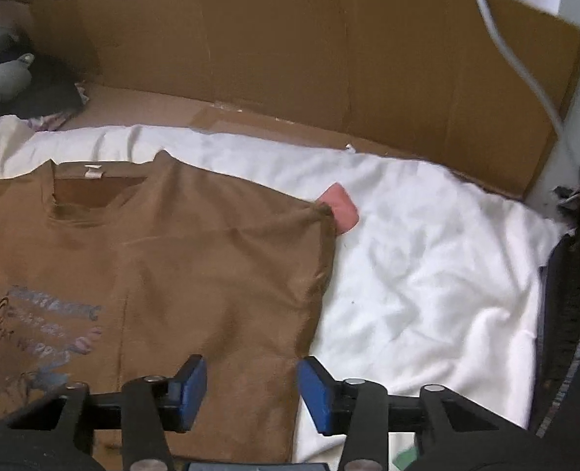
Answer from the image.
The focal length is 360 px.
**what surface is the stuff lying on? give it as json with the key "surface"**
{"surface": "white sheet"}

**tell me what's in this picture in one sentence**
a brown garment is spread out on a rumpled white sheet in front of a brown cardboard-like wall, with black gripper fingers at the bottom edge and a camo-patterned patch at the left.

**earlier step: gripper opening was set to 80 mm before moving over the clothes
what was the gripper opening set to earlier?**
80 mm

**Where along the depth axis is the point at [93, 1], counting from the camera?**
48.6 cm

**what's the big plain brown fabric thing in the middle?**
it's a brown piece of clothing that looks like a jacket or shirt.

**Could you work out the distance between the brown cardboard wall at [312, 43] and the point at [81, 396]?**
41.9 cm

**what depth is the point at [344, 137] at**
45.6 cm

